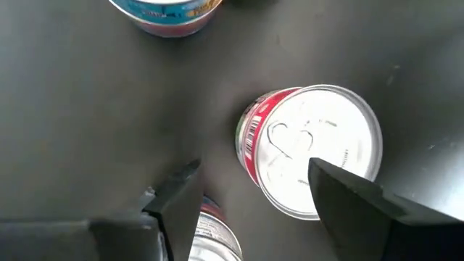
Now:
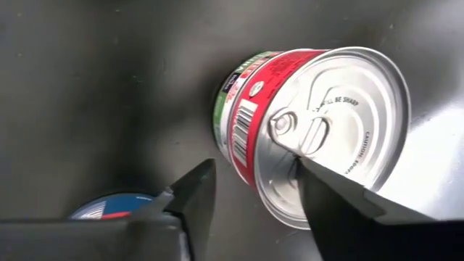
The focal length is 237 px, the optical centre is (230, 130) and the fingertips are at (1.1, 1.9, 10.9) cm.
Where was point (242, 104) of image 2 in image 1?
[254, 118]
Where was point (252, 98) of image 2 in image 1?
[260, 114]
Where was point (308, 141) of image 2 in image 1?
[298, 146]
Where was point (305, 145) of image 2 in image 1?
[296, 148]
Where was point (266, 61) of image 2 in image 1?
[274, 95]
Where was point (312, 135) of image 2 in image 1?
[301, 142]
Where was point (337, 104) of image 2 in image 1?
[320, 123]
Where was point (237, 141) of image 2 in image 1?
[247, 143]
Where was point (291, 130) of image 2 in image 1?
[286, 138]
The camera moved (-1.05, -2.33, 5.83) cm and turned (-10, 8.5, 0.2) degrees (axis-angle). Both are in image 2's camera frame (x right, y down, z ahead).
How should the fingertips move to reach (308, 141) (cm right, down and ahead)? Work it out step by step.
Match in image 1: (298, 146)
Lens distortion: small
Corrected for the turn = (298, 146) rotated by (10, -8.5, -0.2) degrees = (261, 104)
Shift in x = 261 - 308 = -47 px
Pixels from centre = 261 - 230 = 31 px
Depth = (focal length * move right - pixels from centre * move ahead) / shift = (237 * (-1.05) - 31 * 5.83) / (-47) = (-248.85 - 180.73) / (-47) = -429.58 / (-47) = 9.1 cm
Right of the camera = (x - centre x) * depth / focal length = (308 - 230) * 9.1 / 237 = 3.0 cm
Down from the camera = (y - centre y) * depth / focal length = (141 - 130) * 9.1 / 237 = 0.4 cm
From the fingertips = (right, down, depth) - fingertips = (3.0, 0.4, 9.1) - (1.1, 1.9, 10.9) = (1.9, -1.5, -1.8) cm
Would closing now pinch that exact spot? no
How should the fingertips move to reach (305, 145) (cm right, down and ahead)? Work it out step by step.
Match in image 1: (296, 148)
Lens distortion: small
Corrected for the turn = (296, 148) rotated by (10, -8.5, -0.2) degrees = (259, 106)
Shift in x = 259 - 305 = -46 px
Pixels from centre = 259 - 230 = 29 px
Depth = (focal length * move right - pixels from centre * move ahead) / shift = (237 * (-1.05) - 29 * 5.83) / (-46) = (-248.85 - 169.07) / (-46) = -417.92 / (-46) = 9.1 cm
Right of the camera = (x - centre x) * depth / focal length = (305 - 230) * 9.1 / 237 = 2.9 cm
Down from the camera = (y - centre y) * depth / focal length = (145 - 130) * 9.1 / 237 = 0.6 cm
From the fingertips = (right, down, depth) - fingertips = (2.9, 0.6, 9.1) - (1.1, 1.9, 10.9) = (1.8, -1.3, -1.8) cm
Would closing now pinch that exact spot? no
